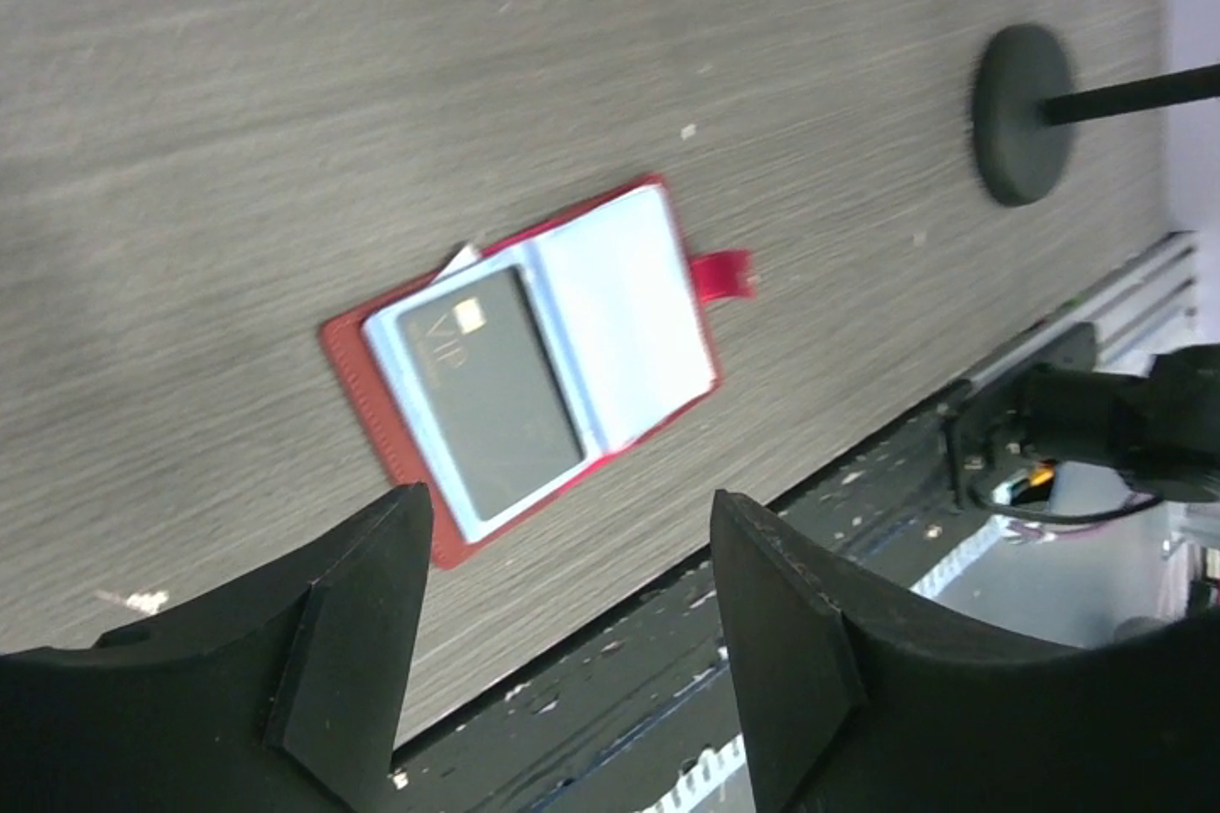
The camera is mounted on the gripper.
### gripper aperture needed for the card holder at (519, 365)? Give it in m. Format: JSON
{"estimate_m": 0.101}

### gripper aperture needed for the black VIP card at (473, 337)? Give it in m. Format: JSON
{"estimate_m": 0.050}

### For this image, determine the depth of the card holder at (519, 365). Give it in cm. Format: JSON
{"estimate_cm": 28.2}

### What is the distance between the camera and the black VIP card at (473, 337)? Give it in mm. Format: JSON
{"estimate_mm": 269}

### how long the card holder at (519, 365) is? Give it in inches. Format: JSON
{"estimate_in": 6.7}

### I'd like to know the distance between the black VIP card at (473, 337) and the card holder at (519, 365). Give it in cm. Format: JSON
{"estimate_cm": 2.2}

